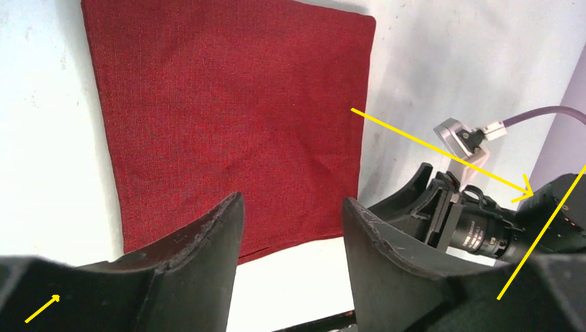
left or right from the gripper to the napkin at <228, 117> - left
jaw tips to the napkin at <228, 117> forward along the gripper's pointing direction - 11.2 cm
